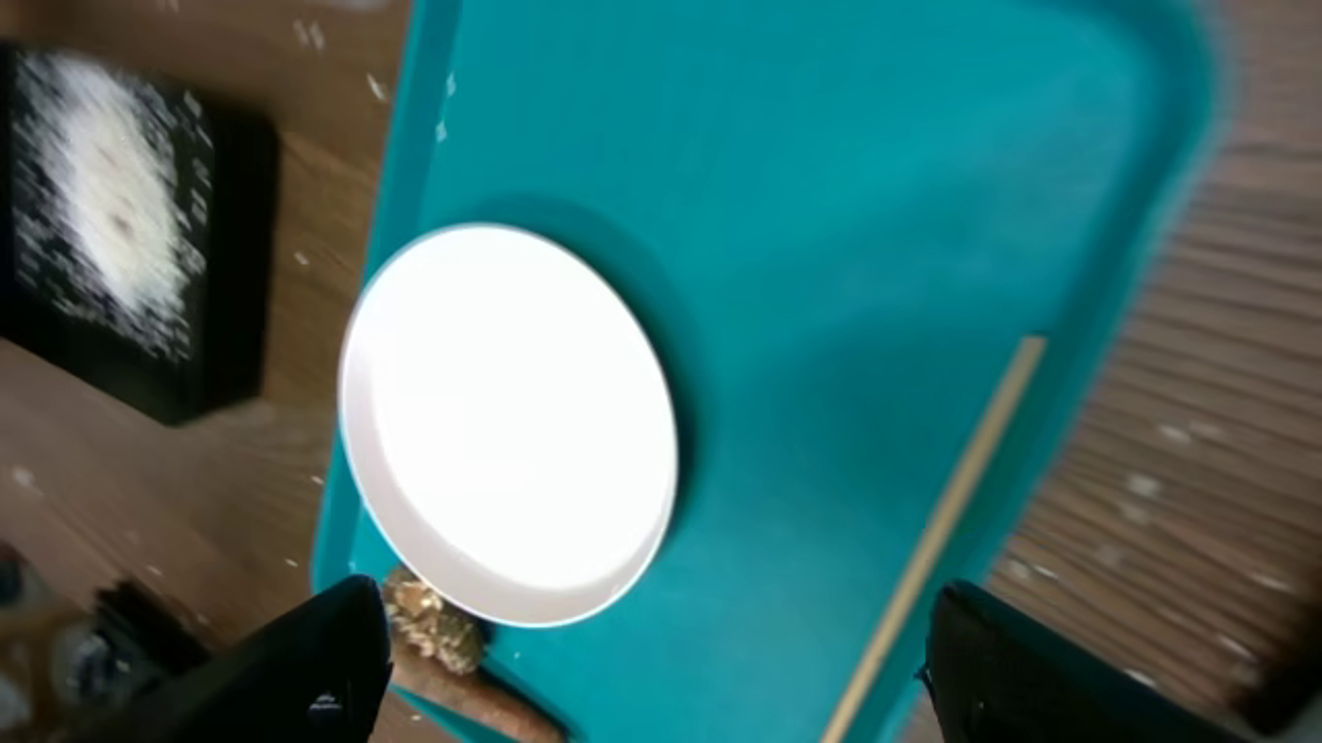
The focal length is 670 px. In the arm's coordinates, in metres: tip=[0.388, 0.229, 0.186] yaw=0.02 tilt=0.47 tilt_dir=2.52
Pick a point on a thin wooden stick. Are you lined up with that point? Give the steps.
Thin wooden stick: at (961, 483)
Going straight down, the gripper lands at: (838, 388)
Offset right in the image ≈ 0.047 m
Offset up in the image ≈ -0.033 m
Image right, in the arm's axes = (cos(yaw), sin(yaw)) = (cos(0.02), sin(0.02)) = (1.000, 0.020)
Image up, in the arm's axes = (-sin(yaw), cos(yaw)) = (-0.020, 1.000)
Move = offset right * image right + offset up * image up = 0.047 * (1.000, 0.020) + (-0.033) * (-0.020, 1.000) = (0.048, -0.032) m
Goal = tip + move = (0.388, 0.229) + (0.048, -0.032) = (0.436, 0.197) m
Length of the move = sqrt(0.048^2 + (-0.032)^2) = 0.058 m
Lined up (within 0.02 m)? 0.058 >= 0.02, so no
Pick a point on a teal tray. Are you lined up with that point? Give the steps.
Teal tray: at (860, 182)
Going straight down, the gripper lands at: (838, 388)
Offset right in the image ≈ 0.005 m
Offset up in the image ≈ 0.081 m
Image right, in the arm's axes = (cos(yaw), sin(yaw)) = (cos(0.02), sin(0.02)) = (1.000, 0.020)
Image up, in the arm's axes = (-sin(yaw), cos(yaw)) = (-0.020, 1.000)
Move = offset right * image right + offset up * image up = 0.005 * (1.000, 0.020) + 0.081 * (-0.020, 1.000) = (0.003, 0.081) m
Goal = tip + move = (0.388, 0.229) + (0.003, 0.081) = (0.391, 0.310) m
Length of the move = sqrt(0.003^2 + 0.081^2) = 0.081 m
Lined up (within 0.02 m)? 0.081 >= 0.02, so no
